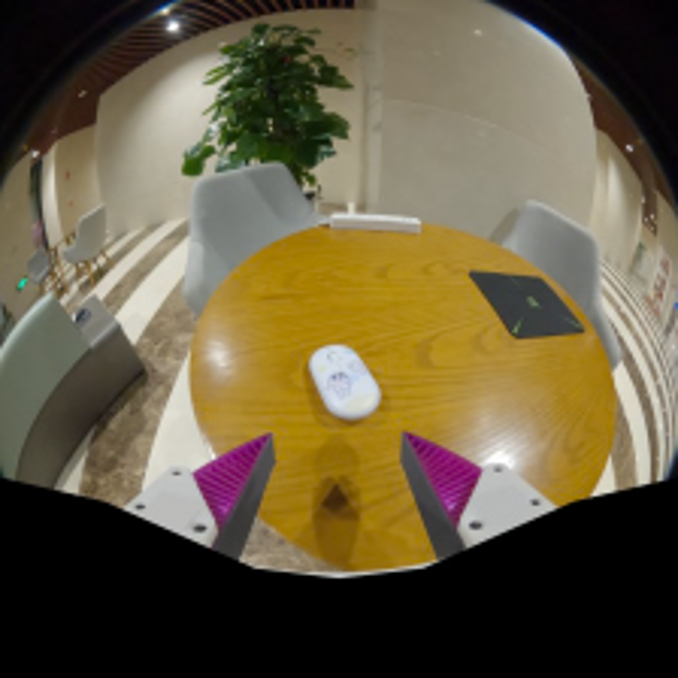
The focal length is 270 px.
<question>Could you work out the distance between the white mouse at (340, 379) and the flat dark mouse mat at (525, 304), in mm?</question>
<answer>That's roughly 403 mm.</answer>
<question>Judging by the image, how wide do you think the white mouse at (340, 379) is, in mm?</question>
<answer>Roughly 55 mm.</answer>
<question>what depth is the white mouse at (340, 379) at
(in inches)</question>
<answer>About 10.9 in.</answer>
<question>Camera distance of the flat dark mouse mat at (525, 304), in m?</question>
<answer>The depth is 0.419 m.</answer>
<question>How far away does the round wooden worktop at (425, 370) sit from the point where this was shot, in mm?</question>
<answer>About 315 mm.</answer>
